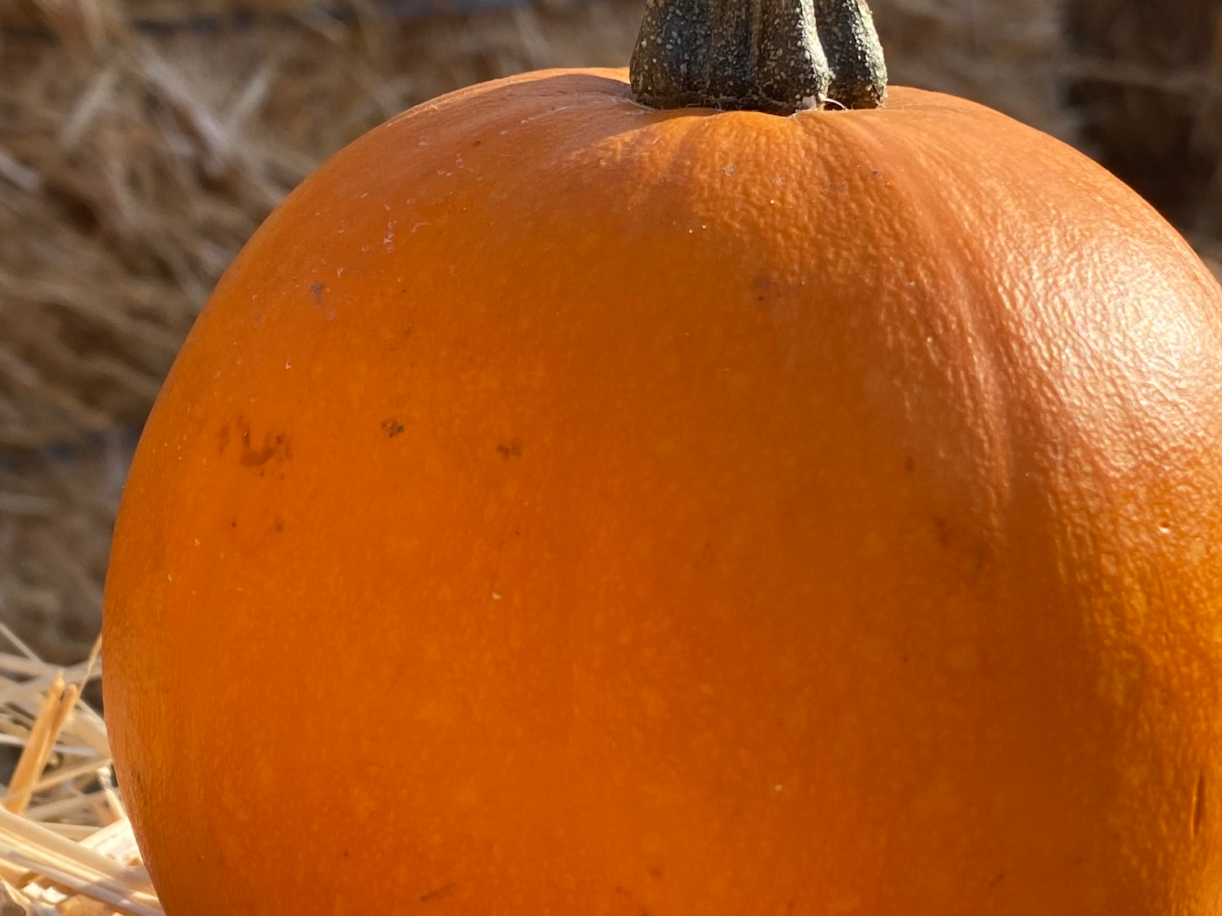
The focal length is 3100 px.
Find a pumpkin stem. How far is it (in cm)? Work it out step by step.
Location: (757, 36)
Edge pixels: (632, 43), (877, 40)
Apparent span = √((877 − 632)² + (43 − 40)²) = 245 px
True span ≈ 2.9 cm
Depth = focal length × true span ÷ apparent span = 3100 × 2.9 ÷ 245 = 36.7 cm
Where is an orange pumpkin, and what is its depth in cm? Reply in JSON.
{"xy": [708, 626], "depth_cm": 32.5}
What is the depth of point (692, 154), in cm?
34.6
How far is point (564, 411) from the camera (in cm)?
33.0
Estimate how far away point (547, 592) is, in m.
0.33
